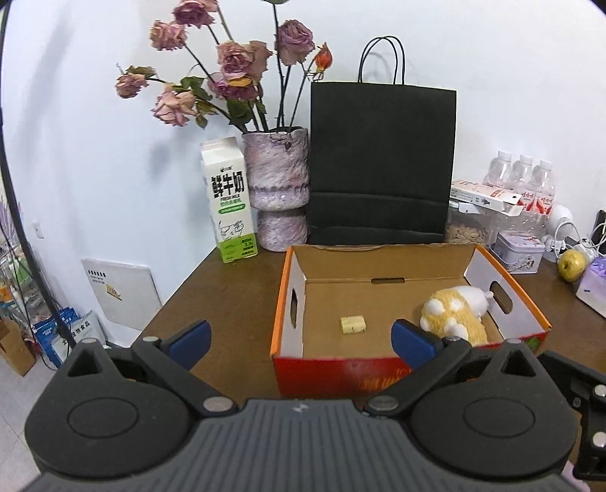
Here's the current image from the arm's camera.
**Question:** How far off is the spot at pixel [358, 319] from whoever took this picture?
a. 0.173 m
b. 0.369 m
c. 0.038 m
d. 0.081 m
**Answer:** b

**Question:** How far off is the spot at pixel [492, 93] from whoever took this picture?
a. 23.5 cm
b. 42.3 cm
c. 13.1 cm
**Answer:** b

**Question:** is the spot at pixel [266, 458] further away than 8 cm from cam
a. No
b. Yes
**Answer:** a

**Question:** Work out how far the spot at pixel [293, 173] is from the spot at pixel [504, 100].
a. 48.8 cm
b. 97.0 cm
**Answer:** a

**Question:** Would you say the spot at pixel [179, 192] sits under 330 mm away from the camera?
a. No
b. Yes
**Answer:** a

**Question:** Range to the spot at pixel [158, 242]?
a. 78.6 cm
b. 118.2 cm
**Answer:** a

